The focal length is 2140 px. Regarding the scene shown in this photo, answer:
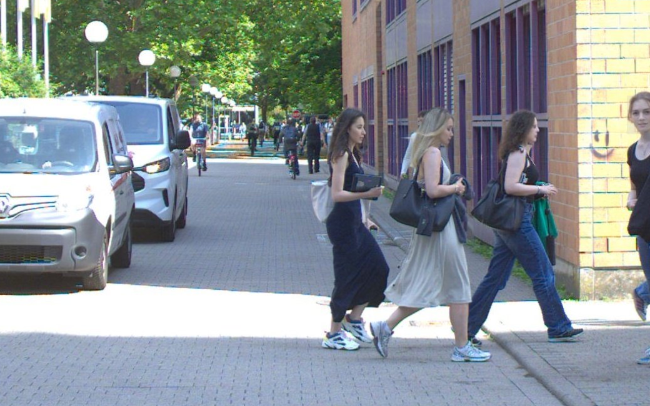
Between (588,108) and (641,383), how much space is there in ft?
19.9

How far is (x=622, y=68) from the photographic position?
59.5 feet

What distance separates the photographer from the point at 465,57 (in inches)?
1263

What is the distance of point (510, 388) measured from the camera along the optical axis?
12.8m

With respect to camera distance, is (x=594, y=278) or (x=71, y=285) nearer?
(x=594, y=278)

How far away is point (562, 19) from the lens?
65.6 ft

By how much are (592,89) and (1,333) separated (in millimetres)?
5738

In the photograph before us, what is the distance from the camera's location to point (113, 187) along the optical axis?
64.4 ft

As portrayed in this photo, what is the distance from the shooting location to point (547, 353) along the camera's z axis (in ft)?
47.3

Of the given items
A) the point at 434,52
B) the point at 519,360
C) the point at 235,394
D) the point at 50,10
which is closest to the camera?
the point at 235,394

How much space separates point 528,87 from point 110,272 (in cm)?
618

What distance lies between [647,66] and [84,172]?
5.37 metres

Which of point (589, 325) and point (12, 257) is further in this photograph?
point (12, 257)

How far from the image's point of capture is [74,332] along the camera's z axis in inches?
621

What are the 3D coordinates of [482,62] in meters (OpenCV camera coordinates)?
(2.15, -1.91, 29.28)

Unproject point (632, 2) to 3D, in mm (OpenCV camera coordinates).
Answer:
(2601, -1688, 18071)

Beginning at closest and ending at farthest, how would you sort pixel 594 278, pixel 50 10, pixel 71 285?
pixel 594 278 → pixel 71 285 → pixel 50 10

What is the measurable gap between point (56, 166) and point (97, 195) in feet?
7.13

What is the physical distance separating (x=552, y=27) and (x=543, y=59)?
2.36 meters

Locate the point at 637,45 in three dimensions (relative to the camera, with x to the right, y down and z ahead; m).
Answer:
(2.65, -1.32, 18.13)

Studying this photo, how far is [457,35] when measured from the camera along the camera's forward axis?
111 feet

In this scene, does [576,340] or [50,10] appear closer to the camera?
[576,340]

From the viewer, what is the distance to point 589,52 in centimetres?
1853
